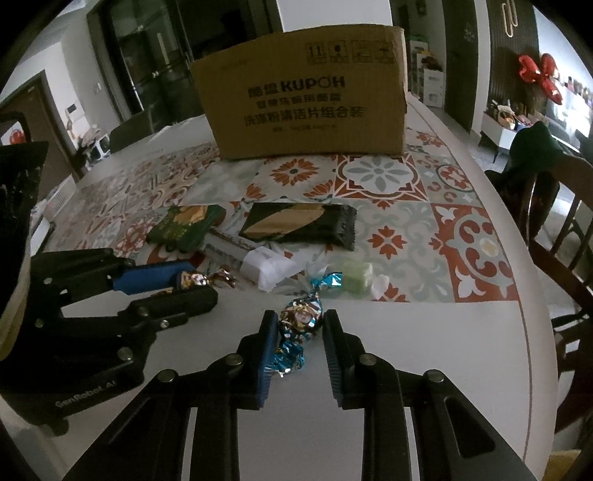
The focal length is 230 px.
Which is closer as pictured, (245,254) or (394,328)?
(394,328)

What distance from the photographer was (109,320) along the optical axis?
0.07 m

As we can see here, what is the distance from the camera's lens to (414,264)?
0.467 feet

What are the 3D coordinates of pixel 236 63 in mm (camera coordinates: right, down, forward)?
(-65, -196, 166)

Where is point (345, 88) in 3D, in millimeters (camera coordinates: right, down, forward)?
(43, -161, 175)

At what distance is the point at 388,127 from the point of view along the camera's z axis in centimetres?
19.8

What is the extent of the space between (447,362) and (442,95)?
11.797ft

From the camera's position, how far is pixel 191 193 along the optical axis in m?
0.25

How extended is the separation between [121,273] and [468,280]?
0.751ft

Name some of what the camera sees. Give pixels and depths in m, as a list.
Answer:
- white round table [445, 352]: 0.103 m
- patterned tile mat [389, 178]: 0.205 m
- blue-and-gold wrapped candy [298, 322]: 0.110 m
- pale green candy [356, 276]: 0.135 m
- green snack bag [185, 226]: 0.178 m
- black cracker packet [300, 224]: 0.168 m

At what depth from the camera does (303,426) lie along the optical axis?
9.5 centimetres

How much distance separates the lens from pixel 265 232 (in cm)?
17.2

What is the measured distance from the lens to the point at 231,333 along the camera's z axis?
0.441 ft

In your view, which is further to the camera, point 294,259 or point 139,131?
point 139,131

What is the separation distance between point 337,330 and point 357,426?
0.184 feet

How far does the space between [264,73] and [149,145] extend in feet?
1.83

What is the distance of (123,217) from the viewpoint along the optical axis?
0.26 m

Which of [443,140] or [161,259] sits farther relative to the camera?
[443,140]
